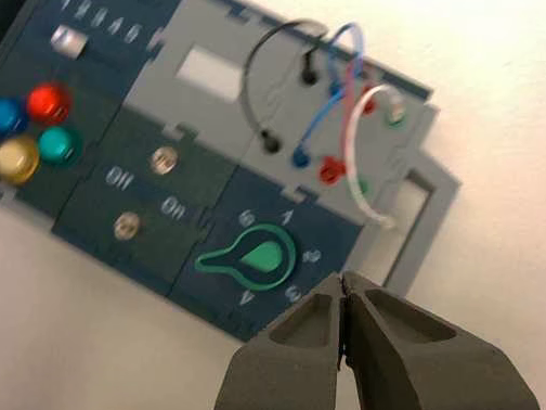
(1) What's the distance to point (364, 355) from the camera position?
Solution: The z-distance from the camera to point (364, 355) is 114 mm.
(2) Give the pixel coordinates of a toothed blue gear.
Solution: I can't spot any toothed blue gear.
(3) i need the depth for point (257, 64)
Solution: Measured from the camera, point (257, 64) is 344 mm away.
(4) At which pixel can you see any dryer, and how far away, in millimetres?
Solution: I don't see the dryer anywhere in the frame.
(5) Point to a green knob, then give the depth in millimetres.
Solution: (259, 255), 323 mm
